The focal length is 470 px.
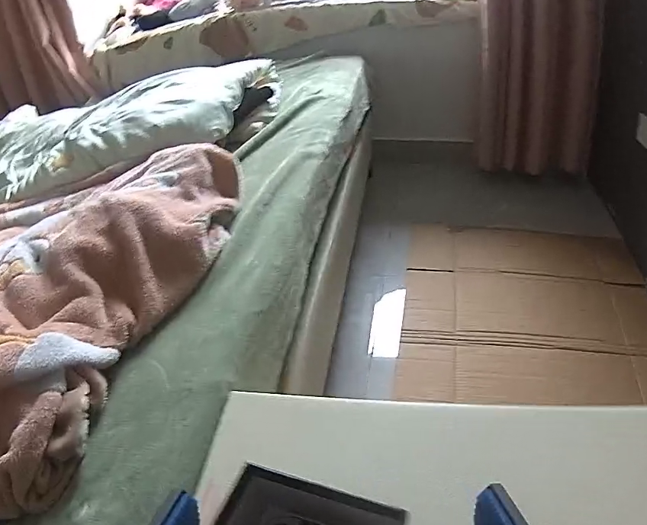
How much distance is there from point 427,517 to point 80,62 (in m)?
2.10

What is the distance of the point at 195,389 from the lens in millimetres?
400

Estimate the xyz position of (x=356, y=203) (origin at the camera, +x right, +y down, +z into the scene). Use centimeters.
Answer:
(8.6, -15.7, 124.1)

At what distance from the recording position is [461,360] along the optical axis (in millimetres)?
969

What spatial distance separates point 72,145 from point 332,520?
2.912ft

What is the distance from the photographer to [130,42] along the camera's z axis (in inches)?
66.00

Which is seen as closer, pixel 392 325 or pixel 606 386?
pixel 606 386

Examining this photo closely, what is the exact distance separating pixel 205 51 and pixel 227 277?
1.44 metres

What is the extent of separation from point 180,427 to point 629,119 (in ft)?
4.81

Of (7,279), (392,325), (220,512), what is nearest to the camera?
(220,512)

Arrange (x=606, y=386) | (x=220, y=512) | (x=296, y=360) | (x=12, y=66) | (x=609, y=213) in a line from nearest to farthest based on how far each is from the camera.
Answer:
1. (x=220, y=512)
2. (x=296, y=360)
3. (x=606, y=386)
4. (x=609, y=213)
5. (x=12, y=66)

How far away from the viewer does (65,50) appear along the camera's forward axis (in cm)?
163.9

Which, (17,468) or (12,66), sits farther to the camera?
(12,66)

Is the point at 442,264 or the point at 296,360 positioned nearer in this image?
the point at 296,360

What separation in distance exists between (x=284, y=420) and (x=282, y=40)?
5.123ft

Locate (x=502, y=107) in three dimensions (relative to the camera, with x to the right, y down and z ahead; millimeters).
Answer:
(584, -547, 1448)

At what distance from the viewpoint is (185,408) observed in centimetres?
38.4

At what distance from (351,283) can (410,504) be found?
0.94 m

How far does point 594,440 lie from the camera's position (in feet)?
0.99

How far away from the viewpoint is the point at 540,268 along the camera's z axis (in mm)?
1199

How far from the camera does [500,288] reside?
1.14 metres

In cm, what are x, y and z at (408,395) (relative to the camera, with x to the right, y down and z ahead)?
(17.2, 26.6, 90.7)

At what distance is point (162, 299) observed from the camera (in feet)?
1.59
